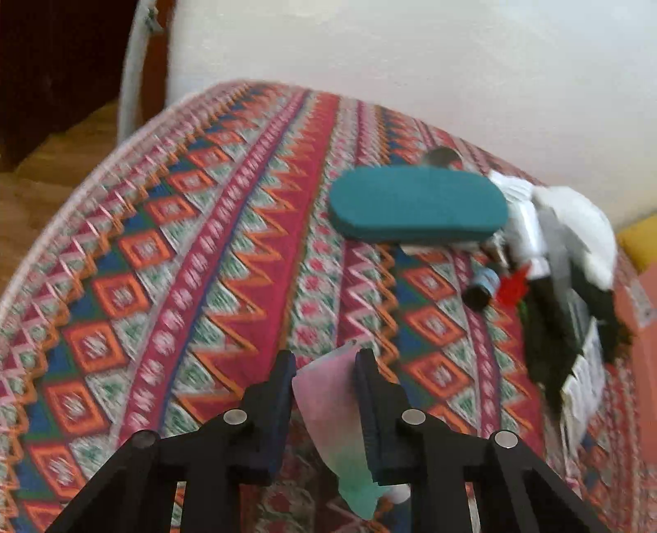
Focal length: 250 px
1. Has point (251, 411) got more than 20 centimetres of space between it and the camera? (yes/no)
no
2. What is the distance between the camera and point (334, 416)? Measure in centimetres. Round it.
It's roughly 11 centimetres from the lens.
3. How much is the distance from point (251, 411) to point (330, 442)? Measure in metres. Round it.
Somewhere around 0.05 metres.
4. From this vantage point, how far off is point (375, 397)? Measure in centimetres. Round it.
Roughly 9 centimetres from the viewpoint.
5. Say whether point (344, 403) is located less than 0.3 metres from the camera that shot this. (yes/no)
yes
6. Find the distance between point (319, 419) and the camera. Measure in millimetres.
About 109 millimetres.
